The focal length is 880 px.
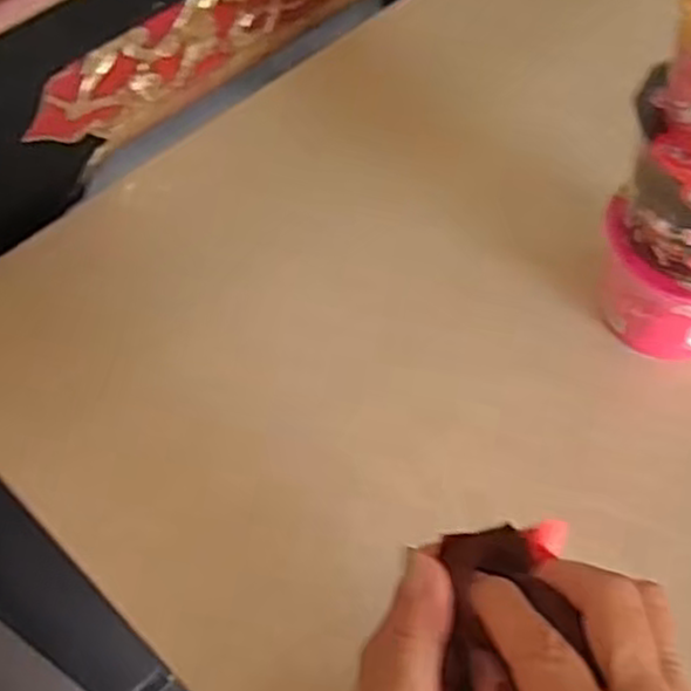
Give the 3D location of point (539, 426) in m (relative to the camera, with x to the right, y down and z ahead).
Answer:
(0.105, 0.044, 0.464)

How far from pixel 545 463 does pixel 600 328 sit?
0.097 m

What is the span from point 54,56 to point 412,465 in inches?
12.12

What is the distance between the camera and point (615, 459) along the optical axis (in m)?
0.460

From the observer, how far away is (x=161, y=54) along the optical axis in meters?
0.567

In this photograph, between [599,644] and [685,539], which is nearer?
[599,644]

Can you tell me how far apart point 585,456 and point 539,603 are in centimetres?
17.4

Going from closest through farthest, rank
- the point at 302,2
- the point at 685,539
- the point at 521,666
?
the point at 521,666 → the point at 685,539 → the point at 302,2

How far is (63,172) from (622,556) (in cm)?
40.5

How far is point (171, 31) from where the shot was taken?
0.562 metres

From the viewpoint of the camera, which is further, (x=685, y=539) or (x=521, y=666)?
(x=685, y=539)

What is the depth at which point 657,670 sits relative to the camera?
0.914ft

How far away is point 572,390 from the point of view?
0.479 metres

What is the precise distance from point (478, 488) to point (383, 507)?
1.98 inches

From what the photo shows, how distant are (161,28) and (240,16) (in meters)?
0.065

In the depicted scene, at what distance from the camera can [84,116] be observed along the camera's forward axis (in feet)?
1.812

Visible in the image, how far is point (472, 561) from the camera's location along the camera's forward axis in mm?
319

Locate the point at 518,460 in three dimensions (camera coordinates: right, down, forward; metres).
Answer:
(0.091, 0.061, 0.453)

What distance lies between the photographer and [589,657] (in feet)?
0.928

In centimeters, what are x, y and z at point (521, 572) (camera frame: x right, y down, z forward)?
(6.5, 8.3, 31.6)

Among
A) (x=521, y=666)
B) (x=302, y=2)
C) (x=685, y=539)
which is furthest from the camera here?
(x=302, y=2)

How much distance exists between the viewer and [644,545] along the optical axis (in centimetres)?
43.6

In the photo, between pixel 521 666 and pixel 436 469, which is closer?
pixel 521 666
